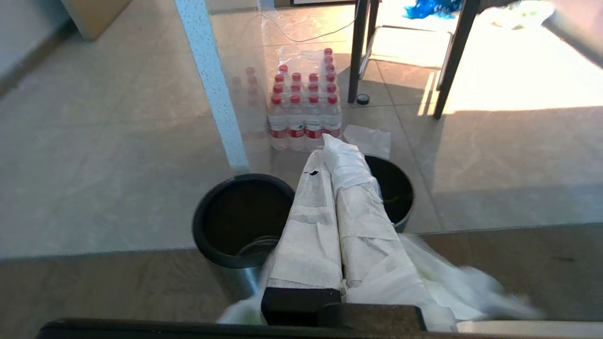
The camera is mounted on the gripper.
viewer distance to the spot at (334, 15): 75.8 in
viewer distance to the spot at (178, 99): 54.4 in
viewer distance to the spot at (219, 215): 25.2 in
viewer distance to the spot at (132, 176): 42.4 in
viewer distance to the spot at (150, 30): 75.7 in
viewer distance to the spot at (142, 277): 32.5 in
